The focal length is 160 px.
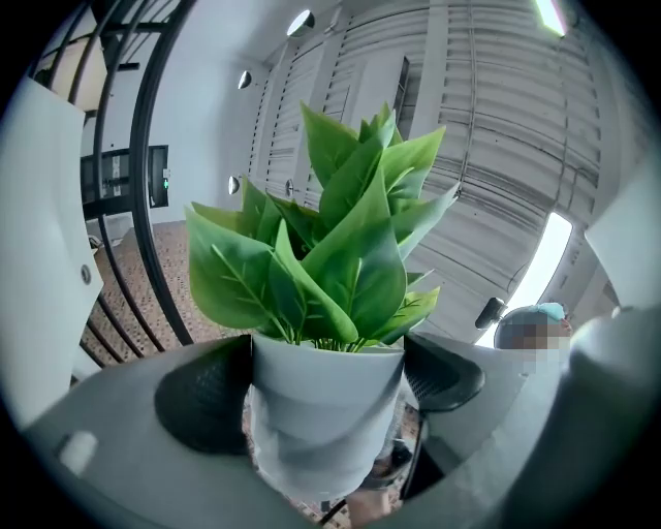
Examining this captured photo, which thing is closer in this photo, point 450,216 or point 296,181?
point 450,216

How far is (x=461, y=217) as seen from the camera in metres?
1.215

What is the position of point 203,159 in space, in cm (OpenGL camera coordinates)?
(-380.9, 307.7, -347.3)

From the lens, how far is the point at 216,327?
1.621m

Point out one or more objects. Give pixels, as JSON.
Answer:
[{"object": "flower pot", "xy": [325, 408]}]

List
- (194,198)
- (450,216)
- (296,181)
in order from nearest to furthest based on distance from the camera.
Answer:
1. (450,216)
2. (296,181)
3. (194,198)

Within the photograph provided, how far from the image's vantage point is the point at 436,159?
49.01 inches

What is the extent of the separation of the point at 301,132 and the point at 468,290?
10.485ft

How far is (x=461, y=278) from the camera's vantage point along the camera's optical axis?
130.4 centimetres

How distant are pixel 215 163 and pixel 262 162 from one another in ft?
6.103

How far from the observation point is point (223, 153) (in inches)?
148.21

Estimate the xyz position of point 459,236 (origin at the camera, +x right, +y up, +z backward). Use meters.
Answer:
(1.274, 0.240, -1.261)

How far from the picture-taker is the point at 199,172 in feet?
11.778

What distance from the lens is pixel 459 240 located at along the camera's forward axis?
1.268 metres

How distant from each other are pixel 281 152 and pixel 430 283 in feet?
12.865

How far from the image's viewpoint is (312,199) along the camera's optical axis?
2.665m

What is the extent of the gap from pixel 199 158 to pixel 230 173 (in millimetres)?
1109

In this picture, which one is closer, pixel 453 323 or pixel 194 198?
pixel 453 323
